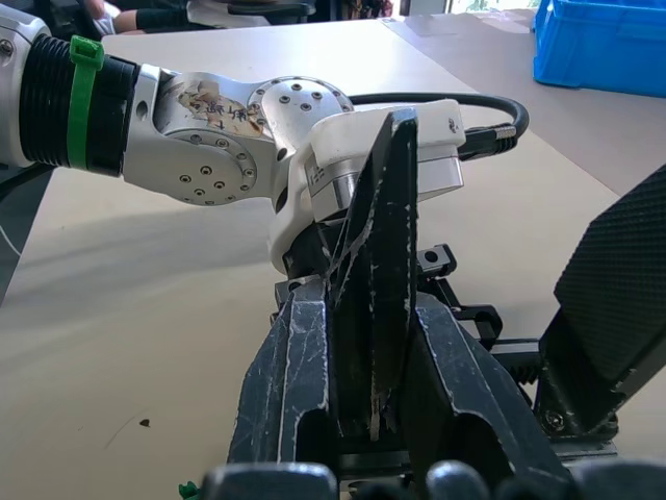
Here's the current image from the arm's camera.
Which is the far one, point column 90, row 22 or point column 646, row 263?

point column 90, row 22

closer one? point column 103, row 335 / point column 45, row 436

point column 45, row 436

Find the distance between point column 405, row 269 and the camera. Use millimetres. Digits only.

71

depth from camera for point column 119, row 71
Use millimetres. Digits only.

183

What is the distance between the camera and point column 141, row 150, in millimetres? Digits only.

190

